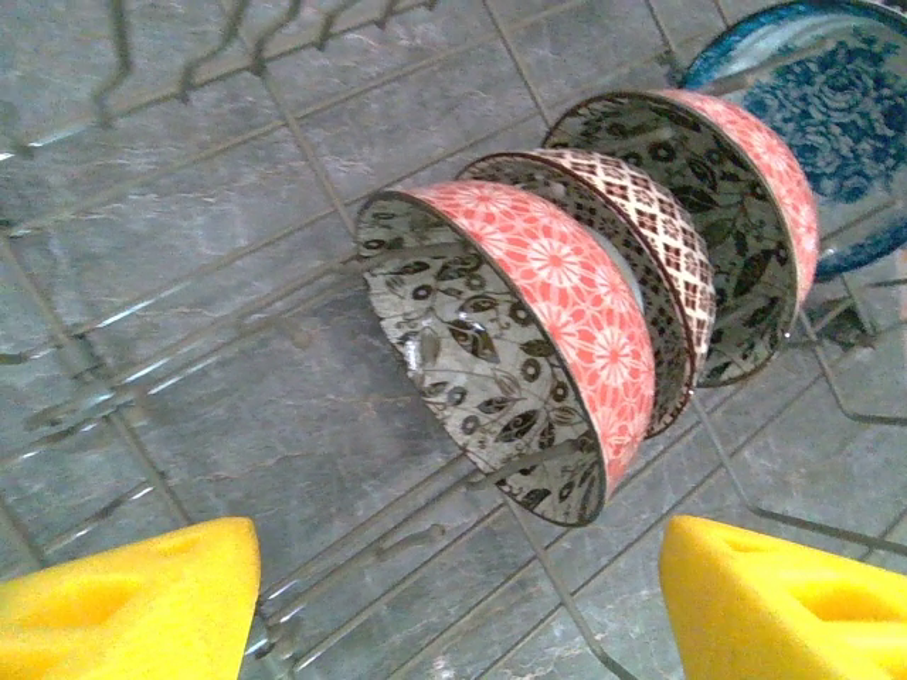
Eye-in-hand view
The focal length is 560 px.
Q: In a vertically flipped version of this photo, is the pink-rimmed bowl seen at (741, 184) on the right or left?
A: right
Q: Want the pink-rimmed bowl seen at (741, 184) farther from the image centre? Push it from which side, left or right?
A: left
